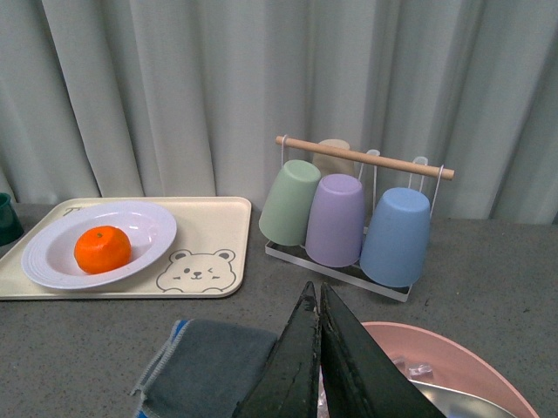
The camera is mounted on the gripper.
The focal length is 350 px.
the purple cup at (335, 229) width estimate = 0.068 m
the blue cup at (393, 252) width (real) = 0.067 m
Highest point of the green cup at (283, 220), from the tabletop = 0.161 m
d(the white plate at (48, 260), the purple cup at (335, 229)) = 0.415 m
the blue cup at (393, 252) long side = 0.118 m
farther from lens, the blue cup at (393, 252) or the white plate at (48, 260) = the white plate
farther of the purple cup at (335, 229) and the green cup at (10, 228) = the green cup
